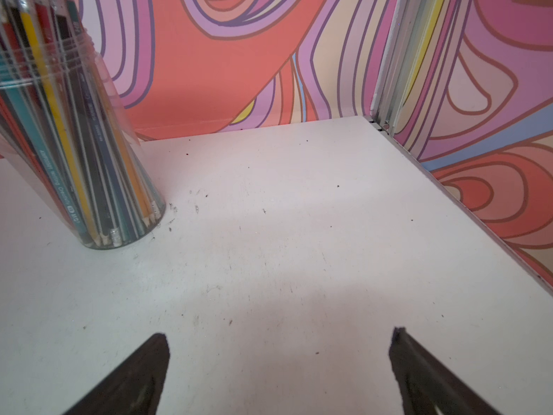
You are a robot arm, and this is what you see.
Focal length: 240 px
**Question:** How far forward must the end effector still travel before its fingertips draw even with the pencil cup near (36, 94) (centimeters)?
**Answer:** 9.6

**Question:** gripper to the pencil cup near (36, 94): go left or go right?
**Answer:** left

